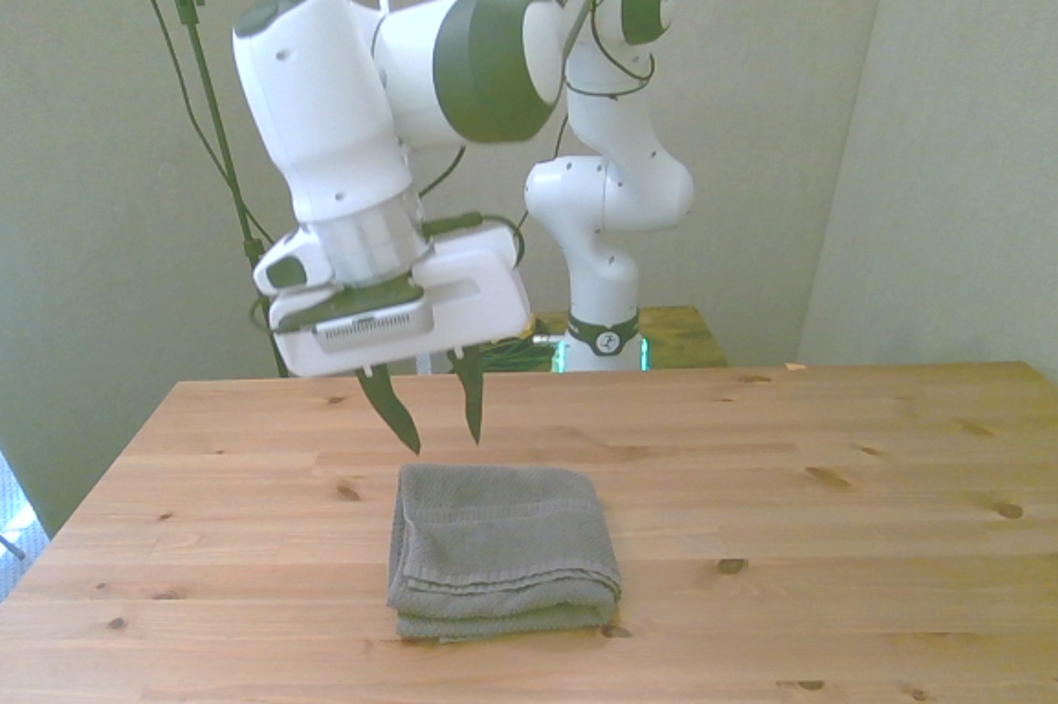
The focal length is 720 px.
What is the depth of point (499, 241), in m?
0.524
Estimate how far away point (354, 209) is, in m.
0.487
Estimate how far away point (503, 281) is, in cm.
52.8
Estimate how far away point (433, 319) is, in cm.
55.1
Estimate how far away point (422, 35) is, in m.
0.470
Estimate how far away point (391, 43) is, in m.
0.483
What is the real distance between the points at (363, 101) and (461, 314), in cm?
16.2
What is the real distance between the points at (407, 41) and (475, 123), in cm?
7.0
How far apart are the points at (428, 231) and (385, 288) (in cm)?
5.2
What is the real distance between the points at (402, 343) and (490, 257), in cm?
10.2
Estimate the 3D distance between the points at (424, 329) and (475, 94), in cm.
17.3
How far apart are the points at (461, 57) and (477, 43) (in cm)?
1.3
